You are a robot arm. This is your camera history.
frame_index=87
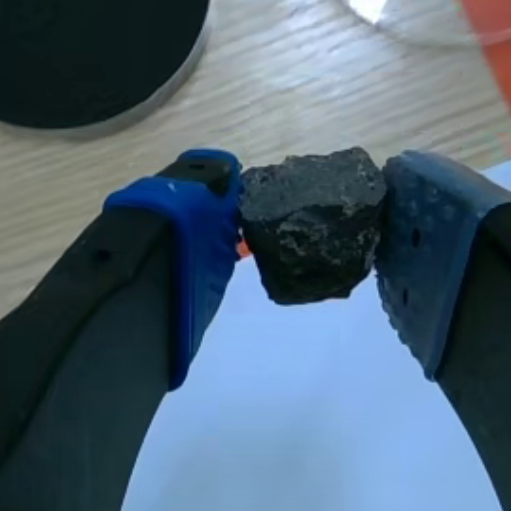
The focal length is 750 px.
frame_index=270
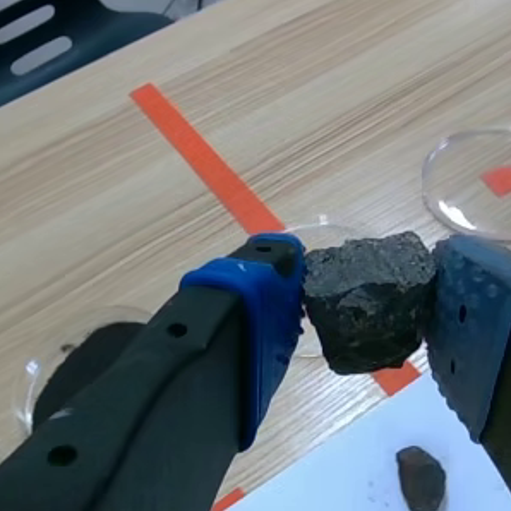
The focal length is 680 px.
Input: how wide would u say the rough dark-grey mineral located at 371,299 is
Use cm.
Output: Around 2.4 centimeters
